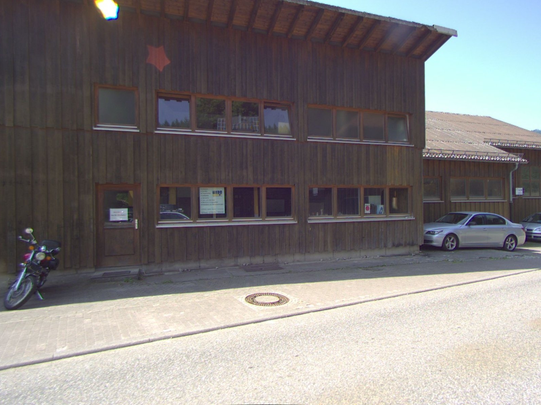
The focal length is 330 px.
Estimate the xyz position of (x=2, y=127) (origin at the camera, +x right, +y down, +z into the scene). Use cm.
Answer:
(-614, -166, 760)

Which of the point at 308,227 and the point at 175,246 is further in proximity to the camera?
the point at 308,227

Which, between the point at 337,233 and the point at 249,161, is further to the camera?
the point at 337,233

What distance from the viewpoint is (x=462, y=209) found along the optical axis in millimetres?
13197

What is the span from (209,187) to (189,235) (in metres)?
1.41

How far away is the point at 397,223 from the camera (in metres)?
11.3

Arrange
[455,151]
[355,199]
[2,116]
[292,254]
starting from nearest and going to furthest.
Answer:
1. [2,116]
2. [292,254]
3. [355,199]
4. [455,151]

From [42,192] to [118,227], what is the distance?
185cm

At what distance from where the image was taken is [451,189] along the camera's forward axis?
56.8 feet

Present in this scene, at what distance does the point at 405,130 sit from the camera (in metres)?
11.6

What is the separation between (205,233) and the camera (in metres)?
9.13

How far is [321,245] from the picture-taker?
33.9 ft

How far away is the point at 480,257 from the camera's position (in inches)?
414

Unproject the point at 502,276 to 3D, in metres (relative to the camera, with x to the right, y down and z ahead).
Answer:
(5.54, 1.70, 7.98)

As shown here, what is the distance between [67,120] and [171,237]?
368 centimetres

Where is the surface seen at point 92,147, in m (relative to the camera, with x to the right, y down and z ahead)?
(-4.40, -1.31, 8.21)

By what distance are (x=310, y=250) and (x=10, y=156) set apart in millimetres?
8101

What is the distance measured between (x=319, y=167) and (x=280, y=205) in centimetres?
446

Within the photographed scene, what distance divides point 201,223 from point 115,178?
242cm

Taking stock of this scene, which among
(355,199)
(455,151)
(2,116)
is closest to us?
(2,116)

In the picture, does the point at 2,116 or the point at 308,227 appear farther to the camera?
the point at 308,227

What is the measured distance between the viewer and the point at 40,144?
309 inches

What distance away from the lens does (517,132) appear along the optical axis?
853 inches
